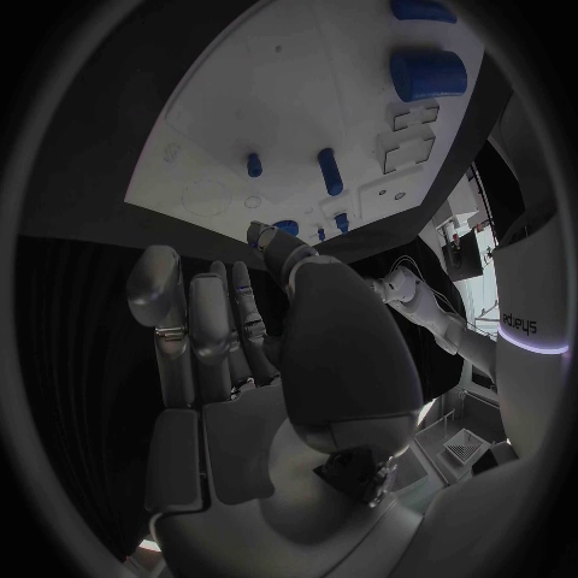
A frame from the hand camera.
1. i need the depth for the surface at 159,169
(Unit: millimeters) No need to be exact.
112 mm
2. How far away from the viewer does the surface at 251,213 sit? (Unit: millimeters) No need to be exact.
234 mm
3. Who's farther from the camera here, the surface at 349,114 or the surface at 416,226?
The surface at 416,226
